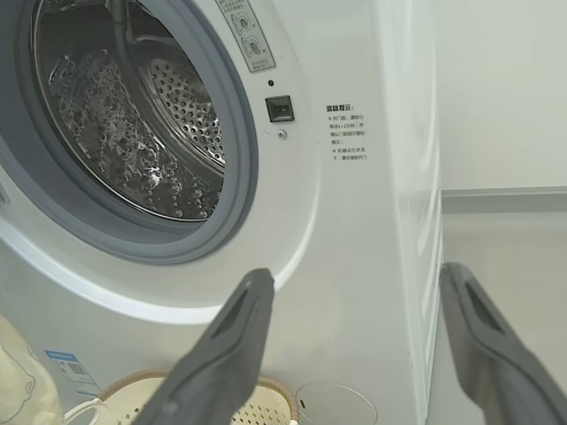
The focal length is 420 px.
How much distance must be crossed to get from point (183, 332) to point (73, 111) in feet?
1.055

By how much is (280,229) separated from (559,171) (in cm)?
74.5

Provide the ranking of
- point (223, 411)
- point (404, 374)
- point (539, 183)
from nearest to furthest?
point (223, 411)
point (404, 374)
point (539, 183)

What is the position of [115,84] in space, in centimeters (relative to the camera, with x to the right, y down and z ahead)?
(-23.7, -18.6, 65.6)

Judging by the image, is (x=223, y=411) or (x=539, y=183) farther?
(x=539, y=183)

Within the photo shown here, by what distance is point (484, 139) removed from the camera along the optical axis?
0.860 meters

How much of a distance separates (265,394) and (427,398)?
0.726 feet

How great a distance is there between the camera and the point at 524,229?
89.4 cm

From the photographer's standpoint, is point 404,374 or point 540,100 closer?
point 404,374

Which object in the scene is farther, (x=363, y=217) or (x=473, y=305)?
(x=363, y=217)

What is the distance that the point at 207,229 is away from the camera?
1.570 ft

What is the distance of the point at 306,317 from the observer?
0.463 m

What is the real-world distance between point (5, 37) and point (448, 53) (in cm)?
70.5

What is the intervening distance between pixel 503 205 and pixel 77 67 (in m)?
0.938

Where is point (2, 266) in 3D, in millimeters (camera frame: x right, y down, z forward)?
(-371, 73, 625)

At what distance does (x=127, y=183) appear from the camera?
62.5cm

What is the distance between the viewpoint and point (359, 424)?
532mm

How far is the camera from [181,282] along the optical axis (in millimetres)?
543

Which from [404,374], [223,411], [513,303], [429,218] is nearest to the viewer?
[223,411]

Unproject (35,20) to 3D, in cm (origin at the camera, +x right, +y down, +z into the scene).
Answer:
(-26.8, -21.1, 50.6)

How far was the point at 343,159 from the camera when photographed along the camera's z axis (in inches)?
13.77

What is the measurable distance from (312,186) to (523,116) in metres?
0.663

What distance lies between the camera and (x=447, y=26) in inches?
30.67
